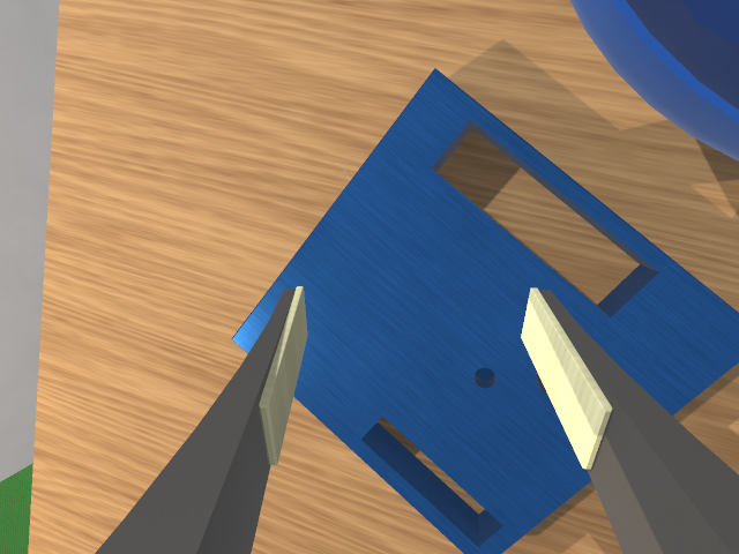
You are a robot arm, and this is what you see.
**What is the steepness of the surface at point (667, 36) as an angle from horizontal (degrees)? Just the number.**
46

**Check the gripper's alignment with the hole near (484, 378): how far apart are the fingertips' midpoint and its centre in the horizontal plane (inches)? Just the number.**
1.5

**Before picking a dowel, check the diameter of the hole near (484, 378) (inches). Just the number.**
0.3

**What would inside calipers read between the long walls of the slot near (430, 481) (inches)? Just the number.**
0.5

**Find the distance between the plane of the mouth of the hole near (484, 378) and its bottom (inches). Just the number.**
0.3

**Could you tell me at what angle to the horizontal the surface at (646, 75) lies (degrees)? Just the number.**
86

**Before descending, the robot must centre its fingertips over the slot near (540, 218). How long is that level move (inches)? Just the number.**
1.6

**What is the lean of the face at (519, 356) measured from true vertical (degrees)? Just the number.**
90

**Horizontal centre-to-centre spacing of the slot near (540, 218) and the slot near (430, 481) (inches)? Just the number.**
4.1

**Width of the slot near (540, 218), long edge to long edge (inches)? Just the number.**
0.8

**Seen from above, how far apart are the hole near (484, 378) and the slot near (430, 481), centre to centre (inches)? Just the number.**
1.8

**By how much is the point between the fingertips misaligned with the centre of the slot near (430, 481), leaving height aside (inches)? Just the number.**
2.9

